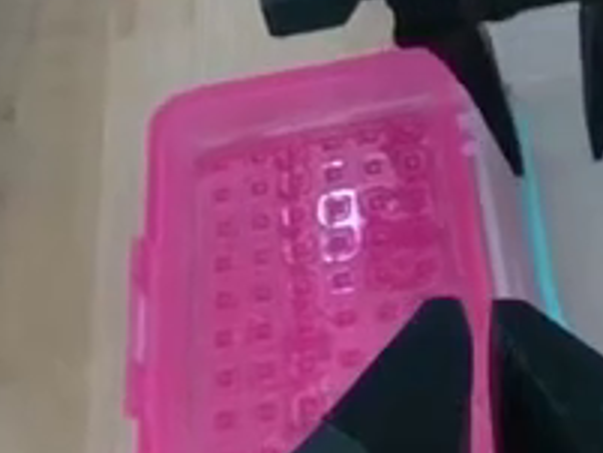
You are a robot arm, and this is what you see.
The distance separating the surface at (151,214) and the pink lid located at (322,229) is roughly 2.8 in.
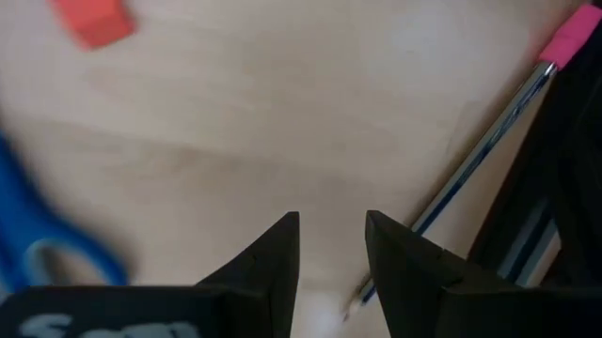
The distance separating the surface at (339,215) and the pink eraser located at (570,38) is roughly 4.8 in.
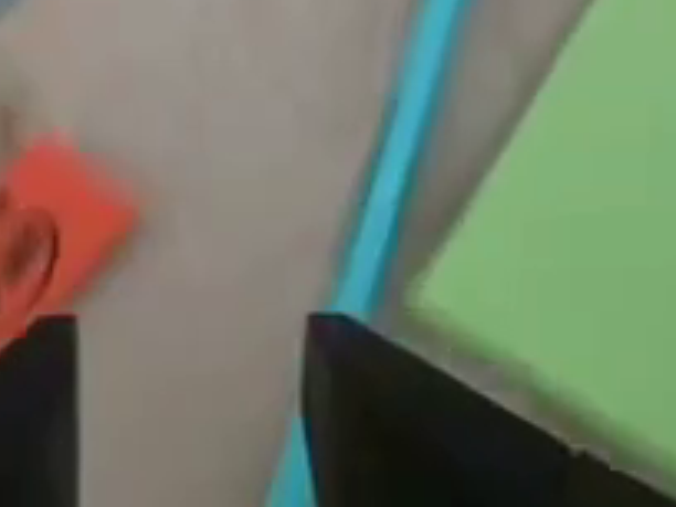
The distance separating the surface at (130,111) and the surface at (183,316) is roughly 1.3 in.
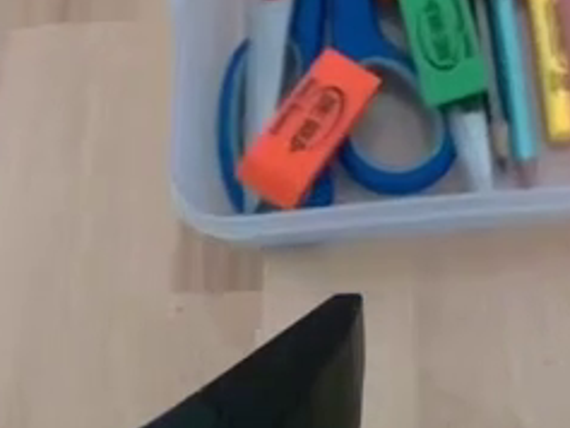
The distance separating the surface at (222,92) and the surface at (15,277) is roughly 3.4 in.
